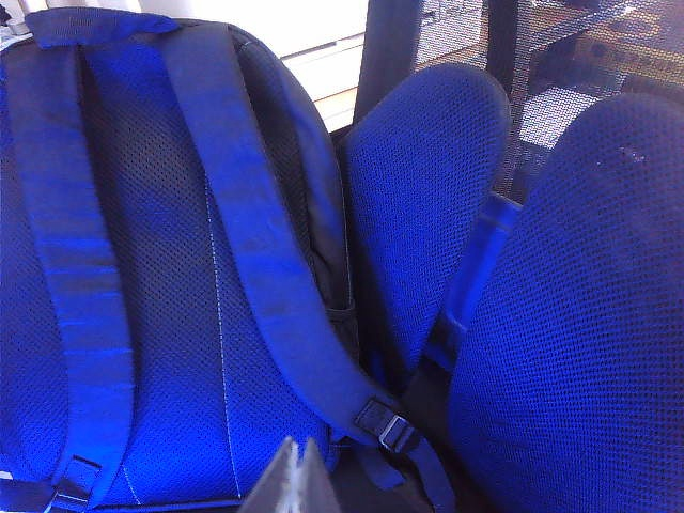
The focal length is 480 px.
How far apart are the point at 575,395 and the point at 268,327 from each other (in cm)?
22.6

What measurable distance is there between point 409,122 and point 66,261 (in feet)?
0.971

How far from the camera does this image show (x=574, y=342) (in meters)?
0.307

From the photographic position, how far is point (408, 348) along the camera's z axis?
1.496 feet

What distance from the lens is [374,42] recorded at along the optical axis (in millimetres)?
475

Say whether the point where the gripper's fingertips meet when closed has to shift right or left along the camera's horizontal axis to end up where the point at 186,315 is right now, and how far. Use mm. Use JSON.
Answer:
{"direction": "left", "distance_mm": 122}

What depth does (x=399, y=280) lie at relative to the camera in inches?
17.04

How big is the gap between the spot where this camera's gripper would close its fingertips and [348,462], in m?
0.460

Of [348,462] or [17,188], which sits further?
[348,462]

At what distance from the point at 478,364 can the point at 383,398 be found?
0.085 m

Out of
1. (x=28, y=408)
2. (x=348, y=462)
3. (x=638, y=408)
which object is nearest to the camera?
(x=638, y=408)

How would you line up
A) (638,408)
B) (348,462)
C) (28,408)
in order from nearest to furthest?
(638,408) < (28,408) < (348,462)

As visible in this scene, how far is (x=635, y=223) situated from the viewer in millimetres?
261

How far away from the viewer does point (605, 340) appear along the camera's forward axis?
288mm

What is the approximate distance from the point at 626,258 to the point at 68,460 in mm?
402

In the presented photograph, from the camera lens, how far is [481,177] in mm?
351

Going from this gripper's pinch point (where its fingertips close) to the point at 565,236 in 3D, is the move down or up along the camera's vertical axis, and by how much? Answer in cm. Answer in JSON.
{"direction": "up", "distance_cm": 4.8}

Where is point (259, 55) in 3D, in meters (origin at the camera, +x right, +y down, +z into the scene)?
(-0.072, -0.161, 0.393)

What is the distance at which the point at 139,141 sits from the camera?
0.412 metres

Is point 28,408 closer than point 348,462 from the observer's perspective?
Yes

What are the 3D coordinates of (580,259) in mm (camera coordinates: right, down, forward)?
(139, 3, 292)

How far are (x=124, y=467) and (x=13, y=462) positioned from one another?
0.266 ft

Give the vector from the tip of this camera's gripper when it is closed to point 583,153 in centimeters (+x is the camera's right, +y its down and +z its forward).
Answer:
(14.3, -9.5, 18.2)

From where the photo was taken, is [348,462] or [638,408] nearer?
[638,408]

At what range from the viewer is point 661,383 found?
0.862 feet

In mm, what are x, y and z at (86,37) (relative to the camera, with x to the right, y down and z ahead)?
(-208, -172, 387)

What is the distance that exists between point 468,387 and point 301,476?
35.5 centimetres
